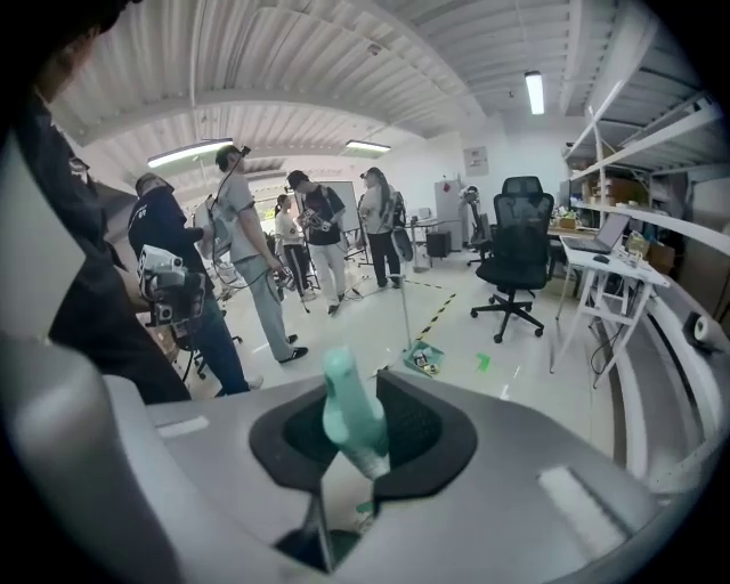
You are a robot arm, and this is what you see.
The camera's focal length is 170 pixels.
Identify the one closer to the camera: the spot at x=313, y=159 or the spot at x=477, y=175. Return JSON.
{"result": "spot at x=477, y=175"}
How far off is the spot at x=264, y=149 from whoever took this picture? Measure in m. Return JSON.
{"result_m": 2.70}
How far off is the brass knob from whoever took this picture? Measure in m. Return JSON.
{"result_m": null}
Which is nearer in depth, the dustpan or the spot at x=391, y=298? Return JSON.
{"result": "dustpan"}
